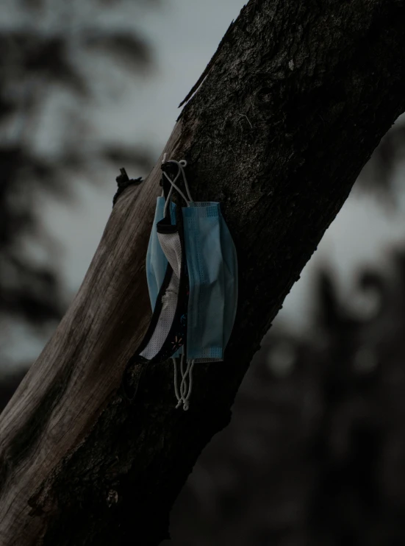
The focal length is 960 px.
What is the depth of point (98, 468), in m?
1.100
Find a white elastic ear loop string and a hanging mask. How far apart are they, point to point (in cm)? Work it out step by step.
White elastic ear loop string: at (173, 182), depth: about 105.9 cm
Hanging mask: at (188, 284), depth: about 105.0 cm
Gap across the image: about 11.4 cm
Depth gap = 105.9 - 105.0 = 0.9 cm
Straight-line distance = sqrt(gap across the image^2 + depth gap^2) = sqrt(11.4^2 + 0.9^2) = 11.4 cm
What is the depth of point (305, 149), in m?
1.050
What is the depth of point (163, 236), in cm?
104.8
